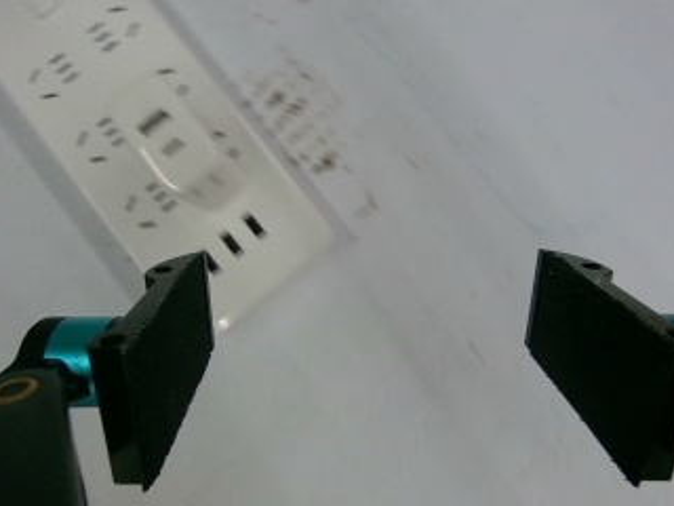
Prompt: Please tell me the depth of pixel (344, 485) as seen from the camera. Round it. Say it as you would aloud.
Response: twenty-four centimetres

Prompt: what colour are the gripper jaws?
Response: black

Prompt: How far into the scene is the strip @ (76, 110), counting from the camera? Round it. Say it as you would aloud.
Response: twenty-two centimetres

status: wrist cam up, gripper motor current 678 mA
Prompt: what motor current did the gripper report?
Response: The gripper motor current was reported as 678 mA.

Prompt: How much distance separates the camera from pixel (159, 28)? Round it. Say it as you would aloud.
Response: twenty-three centimetres

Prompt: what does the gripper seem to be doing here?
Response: possibly approaching something, jaws open and empty

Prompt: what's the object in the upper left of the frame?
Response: white power strip

